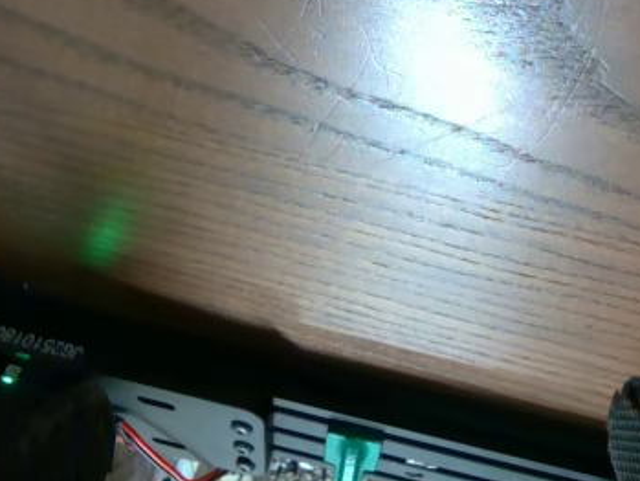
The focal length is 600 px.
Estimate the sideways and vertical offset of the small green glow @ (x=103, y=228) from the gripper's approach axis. left by 8.9 centimeters, then down by 2.7 centimeters
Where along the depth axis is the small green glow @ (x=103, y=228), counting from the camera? 20.7 centimeters
